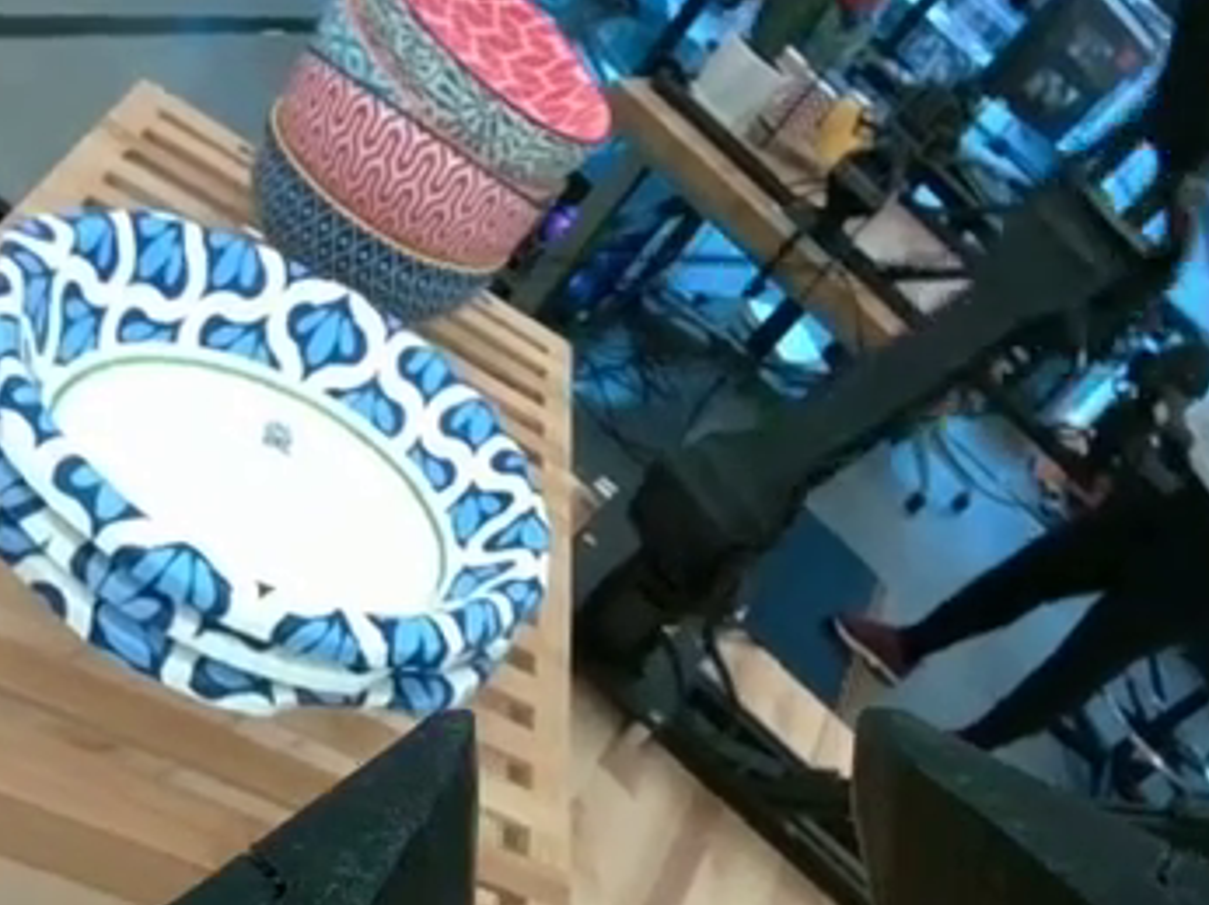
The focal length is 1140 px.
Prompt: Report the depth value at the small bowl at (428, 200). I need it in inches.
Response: 17.8in.

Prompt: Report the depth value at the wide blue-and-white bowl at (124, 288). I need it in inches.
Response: 14.2in.

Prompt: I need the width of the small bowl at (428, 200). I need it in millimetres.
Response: 44mm.

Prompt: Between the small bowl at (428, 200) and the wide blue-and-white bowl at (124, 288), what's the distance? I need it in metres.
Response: 0.139m.

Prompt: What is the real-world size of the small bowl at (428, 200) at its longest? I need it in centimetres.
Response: 11.1cm.

